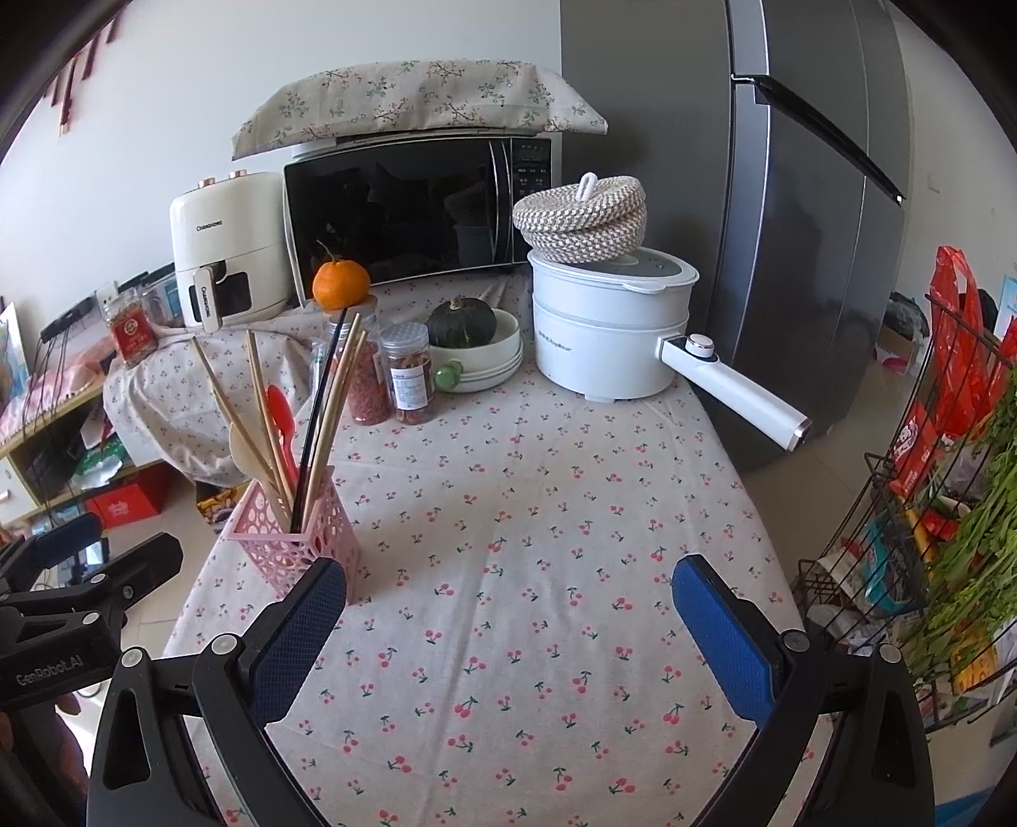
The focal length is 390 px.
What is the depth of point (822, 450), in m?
0.893
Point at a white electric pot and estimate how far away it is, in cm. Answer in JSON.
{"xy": [609, 322], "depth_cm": 43.4}
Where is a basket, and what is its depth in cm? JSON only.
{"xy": [280, 555], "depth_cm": 25.0}
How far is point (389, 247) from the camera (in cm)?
55.8
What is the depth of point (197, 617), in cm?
26.2
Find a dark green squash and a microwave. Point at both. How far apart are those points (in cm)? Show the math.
Dark green squash: at (461, 322), depth: about 50.2 cm
Microwave: at (400, 205), depth: about 51.8 cm
Difference in the image plane: about 24.4 cm
Depth difference = 51.8 - 50.2 = 1.6 cm
Total distance = sqrt(difference in the image plane^2 + depth difference^2) = sqrt(24.4^2 + 1.6^2) = 24.5 cm
